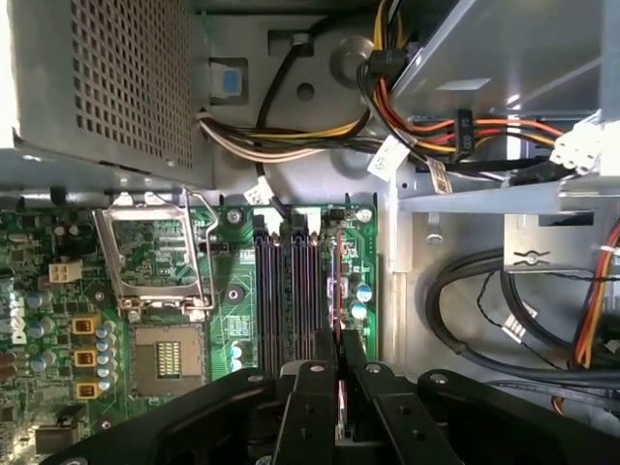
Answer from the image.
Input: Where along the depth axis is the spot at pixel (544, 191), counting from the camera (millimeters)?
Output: 85 mm
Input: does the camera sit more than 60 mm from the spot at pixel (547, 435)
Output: Yes
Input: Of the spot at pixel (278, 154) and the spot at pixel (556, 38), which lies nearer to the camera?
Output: The spot at pixel (556, 38)
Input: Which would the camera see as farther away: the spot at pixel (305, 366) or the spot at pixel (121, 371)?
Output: The spot at pixel (121, 371)
